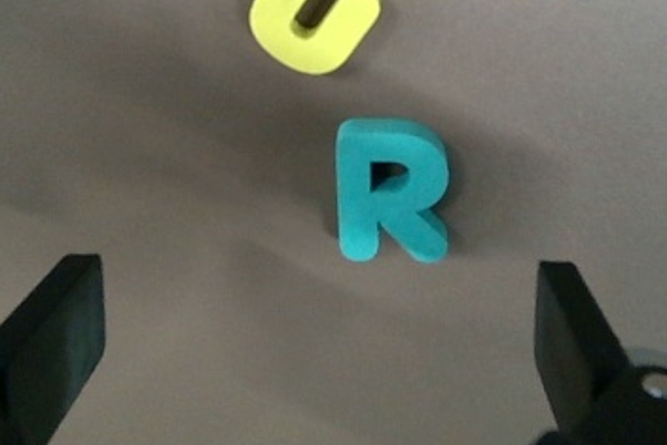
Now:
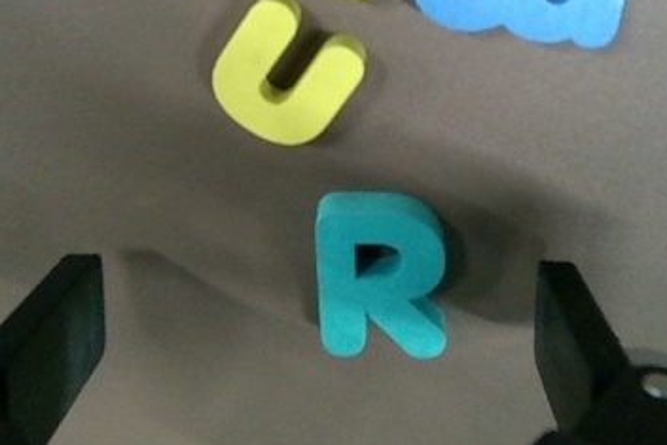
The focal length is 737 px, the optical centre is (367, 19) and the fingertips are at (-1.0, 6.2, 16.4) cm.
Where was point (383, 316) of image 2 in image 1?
[394, 225]
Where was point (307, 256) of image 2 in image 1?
[329, 172]
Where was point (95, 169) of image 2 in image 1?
[143, 98]
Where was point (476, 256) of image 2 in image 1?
[473, 173]
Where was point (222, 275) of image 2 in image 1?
[253, 190]
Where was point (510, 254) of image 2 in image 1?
[501, 174]
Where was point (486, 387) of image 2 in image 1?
[481, 291]
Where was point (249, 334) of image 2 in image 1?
[275, 242]
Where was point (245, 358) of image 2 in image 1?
[271, 264]
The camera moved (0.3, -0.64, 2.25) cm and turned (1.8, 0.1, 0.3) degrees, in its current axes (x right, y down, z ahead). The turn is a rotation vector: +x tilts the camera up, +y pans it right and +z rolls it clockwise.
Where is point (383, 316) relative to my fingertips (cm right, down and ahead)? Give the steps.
In image 1: (394, 225)
Lens distortion: small
With the camera's turn undone = (394, 225) rotated by (-1.8, -0.1, -0.3) degrees = (394, 250)
Shift in y = 250 - 316 = -66 px
Pixels from centre = 250 - 19 = 231 px
Depth = (focal length × move down - pixels from centre × move ahead) / shift = (737 × (-0.64) - 231 × 2.25) / (-66) = (-471.68 - 519.75) / (-66) = -991.43 / (-66) = 15.0 cm
Right of the camera = (x - centre x) × depth / focal length = (383 - 367) × 15.0 / 737 = 0.3 cm
Down from the camera = (y - centre y) × depth / focal length = (316 - 19) × 15.0 / 737 = 6.0 cm
Offset = (right, down, depth) - fingertips = (0.3, 6.0, 15.0) - (-1.0, 6.2, 16.4) = (1.3, -0.2, -1.4) cm
Between the fingers? yes
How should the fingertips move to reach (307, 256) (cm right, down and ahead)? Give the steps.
In image 1: (329, 172)
Lens distortion: small
With the camera's turn undone = (329, 172) rotated by (-1.8, -0.1, -0.3) degrees = (328, 197)
Shift in y = 197 - 256 = -59 px
Pixels from centre = 197 - 19 = 178 px
Depth = (focal length × move down - pixels from centre × move ahead) / shift = (737 × (-0.64) - 178 × 2.25) / (-59) = (-471.68 - 400.5) / (-59) = -872.18 / (-59) = 14.8 cm
Right of the camera = (x - centre x) × depth / focal length = (307 - 367) × 14.8 / 737 = -1.2 cm
Down from the camera = (y - centre y) × depth / focal length = (256 - 19) × 14.8 / 737 = 4.8 cm
Offset = (right, down, depth) - fingertips = (-1.2, 4.8, 14.8) - (-1.0, 6.2, 16.4) = (-0.2, -1.4, -1.6) cm
Between the fingers? maybe
